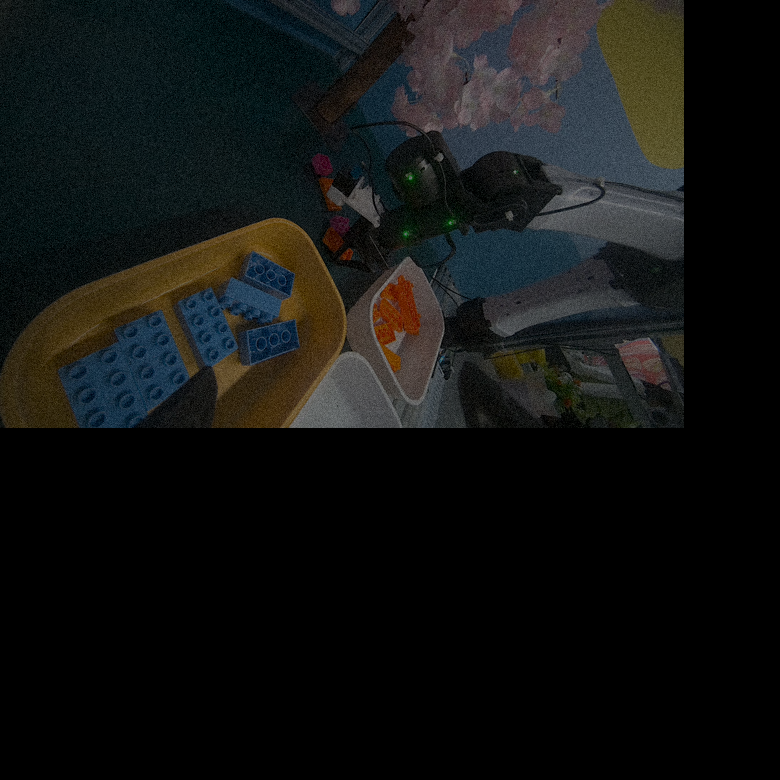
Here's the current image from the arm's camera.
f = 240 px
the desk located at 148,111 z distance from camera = 27.4 cm
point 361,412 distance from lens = 32.7 cm
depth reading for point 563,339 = 67.9 cm
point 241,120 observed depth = 37.2 cm
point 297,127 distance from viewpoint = 47.2 cm
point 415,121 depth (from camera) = 37.8 cm
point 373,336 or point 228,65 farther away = point 228,65
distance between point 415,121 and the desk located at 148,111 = 35.6 cm
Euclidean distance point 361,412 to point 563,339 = 70.5 cm
